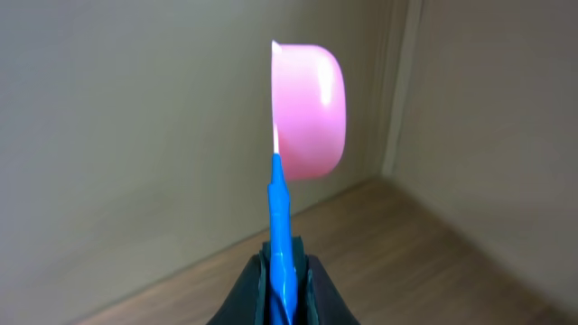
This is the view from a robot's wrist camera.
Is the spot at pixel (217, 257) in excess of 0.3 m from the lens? Yes
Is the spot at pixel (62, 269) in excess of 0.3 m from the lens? Yes
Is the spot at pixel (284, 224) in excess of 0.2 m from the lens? No
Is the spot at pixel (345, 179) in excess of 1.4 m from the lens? No
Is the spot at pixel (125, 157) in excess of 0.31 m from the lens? Yes
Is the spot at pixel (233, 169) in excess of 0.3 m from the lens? Yes
